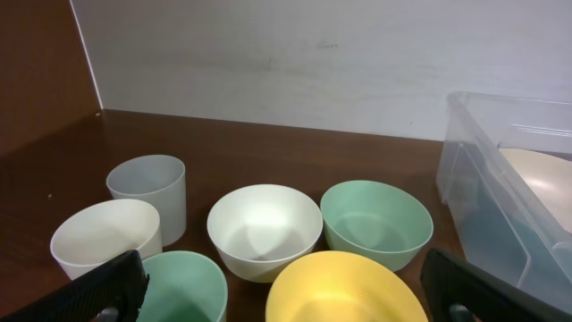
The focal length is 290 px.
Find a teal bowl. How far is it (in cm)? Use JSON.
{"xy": [378, 222], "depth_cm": 36.6}
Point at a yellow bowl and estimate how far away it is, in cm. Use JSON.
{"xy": [334, 286], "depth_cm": 26.6}
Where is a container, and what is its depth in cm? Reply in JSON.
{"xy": [264, 224], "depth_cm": 35.3}
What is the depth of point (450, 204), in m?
0.39
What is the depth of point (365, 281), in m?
0.26
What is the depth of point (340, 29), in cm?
53.0
